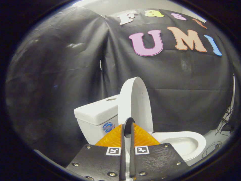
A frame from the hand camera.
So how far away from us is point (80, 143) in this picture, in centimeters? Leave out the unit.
41.3
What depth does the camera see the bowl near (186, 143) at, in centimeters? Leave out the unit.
26.5
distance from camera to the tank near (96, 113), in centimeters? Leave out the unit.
18.8
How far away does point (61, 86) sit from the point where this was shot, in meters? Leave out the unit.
0.401
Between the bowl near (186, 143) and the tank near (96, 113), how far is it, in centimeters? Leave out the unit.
54.1
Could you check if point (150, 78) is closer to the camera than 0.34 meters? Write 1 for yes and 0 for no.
0
